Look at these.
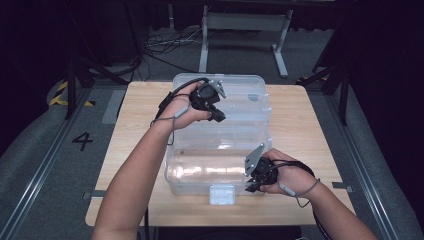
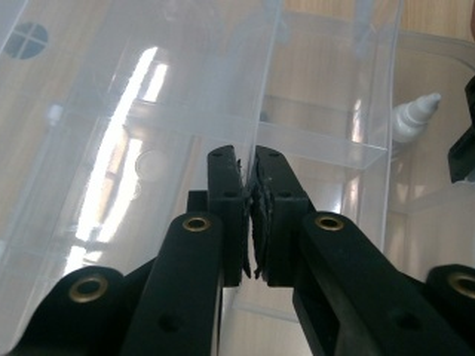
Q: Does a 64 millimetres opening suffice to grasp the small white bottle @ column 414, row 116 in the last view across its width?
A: Yes
